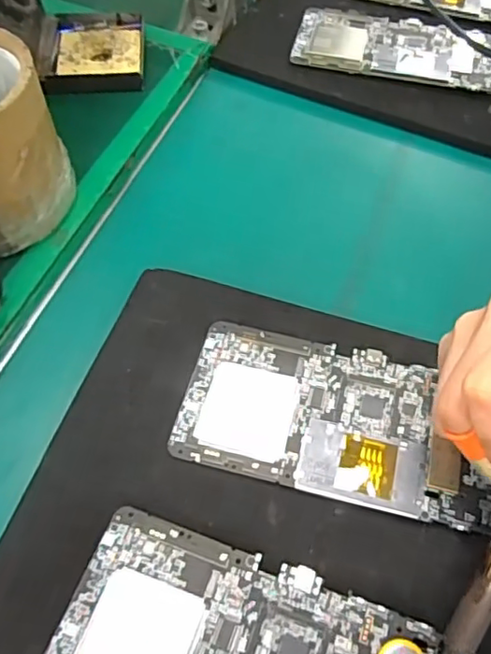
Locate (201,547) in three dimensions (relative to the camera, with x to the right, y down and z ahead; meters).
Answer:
(-0.017, 0.091, 0.261)

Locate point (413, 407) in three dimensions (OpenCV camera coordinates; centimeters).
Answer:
(8.3, 3.8, 28.4)

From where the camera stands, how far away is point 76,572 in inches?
10.21

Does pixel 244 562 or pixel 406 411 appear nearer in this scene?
pixel 244 562

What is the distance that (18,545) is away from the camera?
27.0 centimetres

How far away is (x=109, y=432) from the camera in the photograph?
0.287 metres

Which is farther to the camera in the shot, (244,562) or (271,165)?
(271,165)

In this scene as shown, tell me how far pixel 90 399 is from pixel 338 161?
8.77 inches

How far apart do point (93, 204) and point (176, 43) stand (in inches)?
6.21

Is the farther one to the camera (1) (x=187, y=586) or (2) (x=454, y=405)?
(1) (x=187, y=586)

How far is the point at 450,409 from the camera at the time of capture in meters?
0.217

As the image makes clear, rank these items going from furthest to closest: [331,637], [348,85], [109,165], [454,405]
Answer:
[348,85]
[109,165]
[331,637]
[454,405]

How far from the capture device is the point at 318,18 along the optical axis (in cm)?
42.5

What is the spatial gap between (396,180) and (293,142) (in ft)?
0.249

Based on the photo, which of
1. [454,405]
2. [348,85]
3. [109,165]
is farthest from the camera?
[348,85]

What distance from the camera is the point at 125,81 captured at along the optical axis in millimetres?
384

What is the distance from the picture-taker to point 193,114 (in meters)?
0.402

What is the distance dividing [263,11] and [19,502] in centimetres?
38.3

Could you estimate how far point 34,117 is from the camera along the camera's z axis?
0.279 meters

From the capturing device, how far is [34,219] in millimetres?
317

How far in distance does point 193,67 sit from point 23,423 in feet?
0.850

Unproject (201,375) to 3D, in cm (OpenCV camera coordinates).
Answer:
(-2.1, 2.2, 29.8)

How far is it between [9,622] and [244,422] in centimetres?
11.9
